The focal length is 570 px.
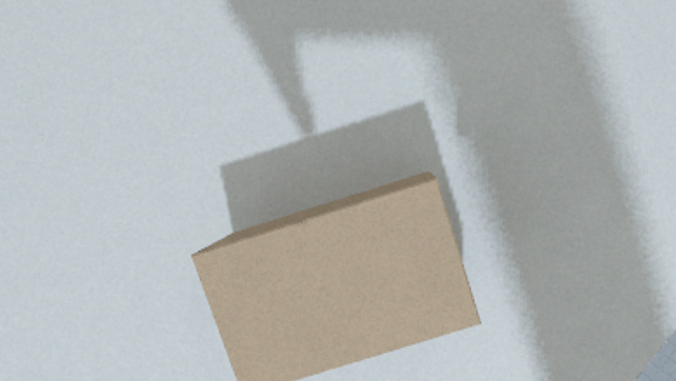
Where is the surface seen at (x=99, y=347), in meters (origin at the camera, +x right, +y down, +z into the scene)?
(-0.123, 0.082, 0.309)

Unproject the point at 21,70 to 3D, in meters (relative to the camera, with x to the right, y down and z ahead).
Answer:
(-0.153, -0.058, 0.301)

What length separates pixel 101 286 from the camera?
0.31 meters

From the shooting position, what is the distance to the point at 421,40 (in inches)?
11.01

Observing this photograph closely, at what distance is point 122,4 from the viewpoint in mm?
293

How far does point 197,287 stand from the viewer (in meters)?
0.30

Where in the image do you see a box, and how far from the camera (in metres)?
(338,284), 0.231 metres

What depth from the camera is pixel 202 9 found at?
0.950 feet

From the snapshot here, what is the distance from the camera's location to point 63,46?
298 millimetres

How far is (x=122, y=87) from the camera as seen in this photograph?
0.30 meters

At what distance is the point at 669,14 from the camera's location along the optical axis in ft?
0.87
